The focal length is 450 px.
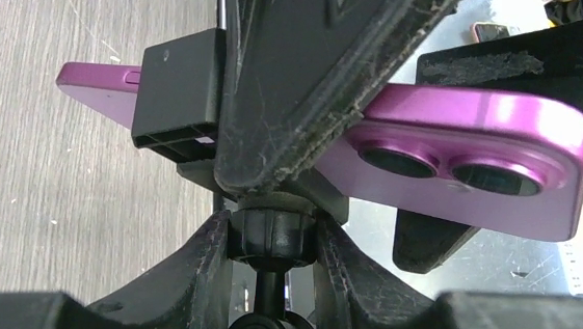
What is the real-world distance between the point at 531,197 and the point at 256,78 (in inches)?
2.26

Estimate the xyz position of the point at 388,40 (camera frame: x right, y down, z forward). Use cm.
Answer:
(1.5, -1.9, 7.1)

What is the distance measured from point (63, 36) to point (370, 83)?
39.8 cm

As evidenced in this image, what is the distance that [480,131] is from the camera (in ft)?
0.23

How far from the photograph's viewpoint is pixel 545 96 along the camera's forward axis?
5.21 inches

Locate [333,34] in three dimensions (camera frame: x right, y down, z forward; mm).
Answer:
(7, -22, 75)

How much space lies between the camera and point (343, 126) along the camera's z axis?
0.263 feet

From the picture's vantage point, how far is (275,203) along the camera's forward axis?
12.1 centimetres

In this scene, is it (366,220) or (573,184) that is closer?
(573,184)

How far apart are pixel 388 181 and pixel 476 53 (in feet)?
0.24

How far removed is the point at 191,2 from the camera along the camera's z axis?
46.8 cm

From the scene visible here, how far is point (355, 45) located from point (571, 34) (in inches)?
3.96

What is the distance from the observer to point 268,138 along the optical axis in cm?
7.9

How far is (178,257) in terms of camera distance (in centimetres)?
10.0

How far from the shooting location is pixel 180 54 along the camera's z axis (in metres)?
0.10

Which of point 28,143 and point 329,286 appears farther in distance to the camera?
point 28,143

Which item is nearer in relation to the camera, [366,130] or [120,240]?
[366,130]

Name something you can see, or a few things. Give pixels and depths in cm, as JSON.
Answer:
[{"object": "purple phone", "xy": [481, 154], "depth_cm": 7.5}, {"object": "ball joint", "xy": [273, 227], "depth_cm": 11.9}]
